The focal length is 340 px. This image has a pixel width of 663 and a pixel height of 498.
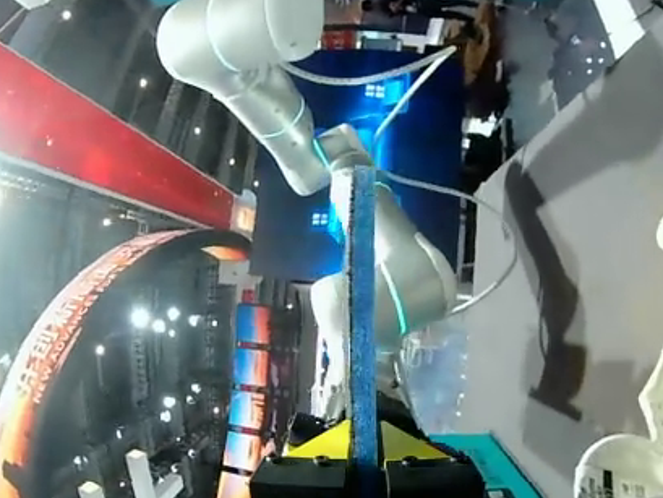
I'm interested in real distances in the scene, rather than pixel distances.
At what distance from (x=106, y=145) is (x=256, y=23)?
15.534 ft

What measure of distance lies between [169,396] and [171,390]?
130mm

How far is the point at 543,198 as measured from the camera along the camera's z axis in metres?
0.50

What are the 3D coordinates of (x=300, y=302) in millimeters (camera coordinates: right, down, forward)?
(-639, 1079, 6958)

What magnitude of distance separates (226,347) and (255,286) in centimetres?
146.5

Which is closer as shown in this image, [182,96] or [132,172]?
[132,172]

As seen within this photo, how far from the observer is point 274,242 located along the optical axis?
233.3cm

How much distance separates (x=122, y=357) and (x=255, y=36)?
564.9cm

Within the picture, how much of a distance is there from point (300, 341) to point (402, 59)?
225.49 inches

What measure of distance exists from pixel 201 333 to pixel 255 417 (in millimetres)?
2101

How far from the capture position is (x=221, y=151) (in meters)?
7.04

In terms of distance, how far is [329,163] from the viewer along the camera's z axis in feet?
2.21

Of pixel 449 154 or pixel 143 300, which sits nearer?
pixel 449 154

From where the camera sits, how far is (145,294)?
5.09 m

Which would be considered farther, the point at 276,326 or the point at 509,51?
the point at 276,326

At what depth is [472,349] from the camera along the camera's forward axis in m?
0.82

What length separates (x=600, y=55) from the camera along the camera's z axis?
1.10 meters

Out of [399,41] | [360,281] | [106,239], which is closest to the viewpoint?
[360,281]

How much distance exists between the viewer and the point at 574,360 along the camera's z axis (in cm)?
35.0

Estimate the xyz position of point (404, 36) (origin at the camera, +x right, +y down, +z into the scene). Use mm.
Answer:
(873, -2988, 4035)

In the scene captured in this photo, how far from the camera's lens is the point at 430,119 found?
2286 millimetres

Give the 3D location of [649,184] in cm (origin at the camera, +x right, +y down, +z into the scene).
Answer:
(31.7, -8.4, 23.5)

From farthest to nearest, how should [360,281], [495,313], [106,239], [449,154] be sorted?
1. [106,239]
2. [449,154]
3. [495,313]
4. [360,281]
